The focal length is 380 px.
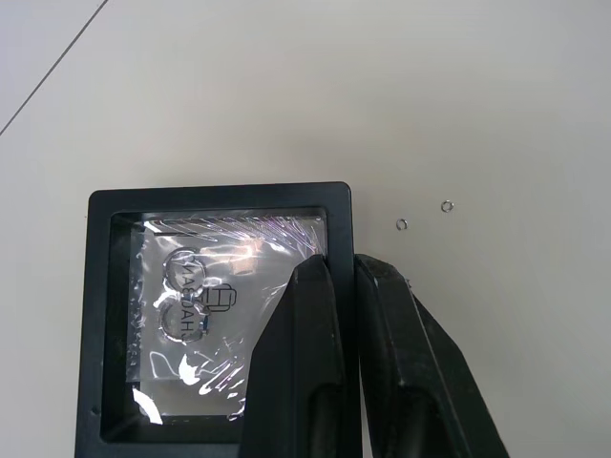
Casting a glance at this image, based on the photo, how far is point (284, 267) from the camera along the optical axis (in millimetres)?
98

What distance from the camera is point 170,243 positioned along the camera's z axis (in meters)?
0.100

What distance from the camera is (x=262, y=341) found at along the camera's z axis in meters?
0.067

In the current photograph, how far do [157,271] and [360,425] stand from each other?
0.062 metres

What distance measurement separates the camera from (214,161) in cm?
13.6

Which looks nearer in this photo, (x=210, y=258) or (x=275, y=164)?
(x=210, y=258)

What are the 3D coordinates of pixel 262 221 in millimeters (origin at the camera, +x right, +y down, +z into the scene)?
(-11, -1, 100)

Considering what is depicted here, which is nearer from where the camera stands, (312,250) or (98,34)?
(312,250)

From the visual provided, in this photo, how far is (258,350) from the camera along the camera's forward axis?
66mm

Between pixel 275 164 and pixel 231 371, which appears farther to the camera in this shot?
pixel 275 164

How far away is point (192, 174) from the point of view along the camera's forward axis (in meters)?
0.138

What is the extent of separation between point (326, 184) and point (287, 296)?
30 millimetres

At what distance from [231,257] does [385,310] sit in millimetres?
46

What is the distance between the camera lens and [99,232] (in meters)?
0.094

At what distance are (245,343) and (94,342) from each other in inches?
1.40

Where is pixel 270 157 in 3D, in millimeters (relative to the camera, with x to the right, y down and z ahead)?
(-12, -23, 131)

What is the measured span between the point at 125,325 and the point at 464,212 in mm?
100

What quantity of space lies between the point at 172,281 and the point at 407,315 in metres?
0.061

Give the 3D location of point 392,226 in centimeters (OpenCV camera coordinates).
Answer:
(2.7, 0.0, 11.7)

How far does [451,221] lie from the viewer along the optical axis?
11.4 cm

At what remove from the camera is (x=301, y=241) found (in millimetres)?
98
